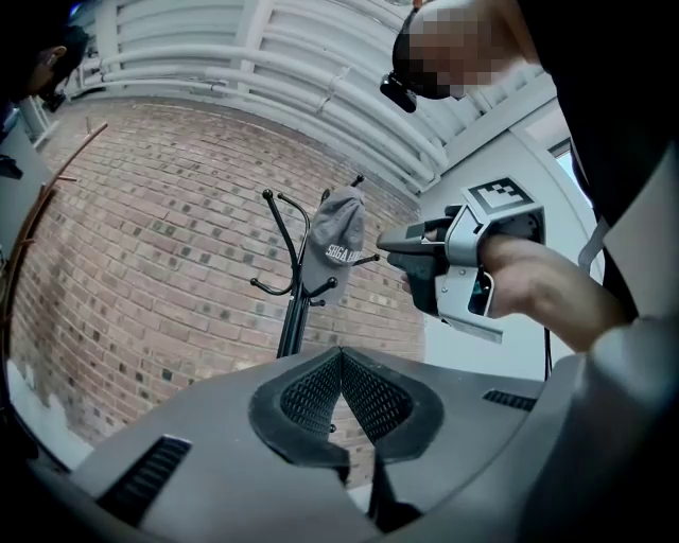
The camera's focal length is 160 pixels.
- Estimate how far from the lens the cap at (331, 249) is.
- 324 millimeters or so.
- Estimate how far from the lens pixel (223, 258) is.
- 551 millimeters or so.
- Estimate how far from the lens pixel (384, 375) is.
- 69 millimeters or so.
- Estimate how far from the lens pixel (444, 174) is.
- 1229 millimeters or so.
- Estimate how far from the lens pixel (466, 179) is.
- 1009 millimeters or so.
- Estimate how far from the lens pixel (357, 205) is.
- 305 millimeters or so.
